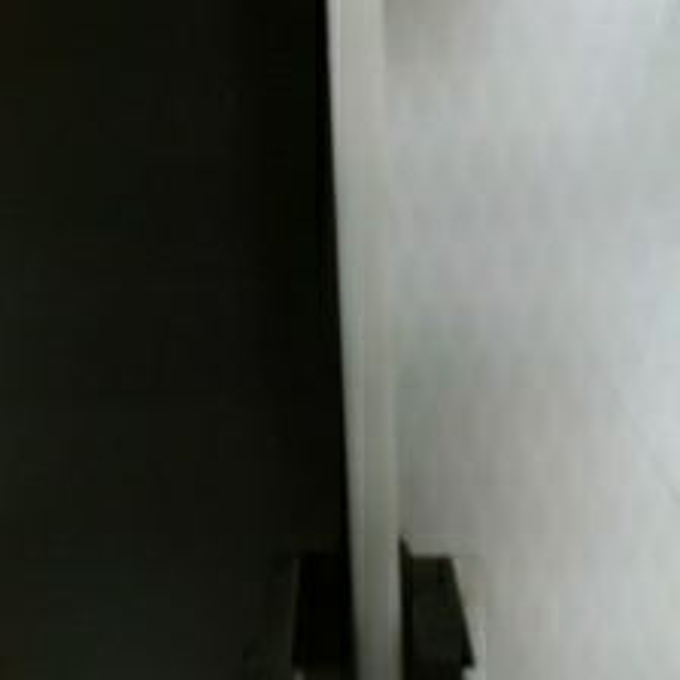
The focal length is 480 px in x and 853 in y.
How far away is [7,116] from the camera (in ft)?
0.463

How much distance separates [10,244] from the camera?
0.476 ft

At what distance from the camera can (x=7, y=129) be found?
141mm
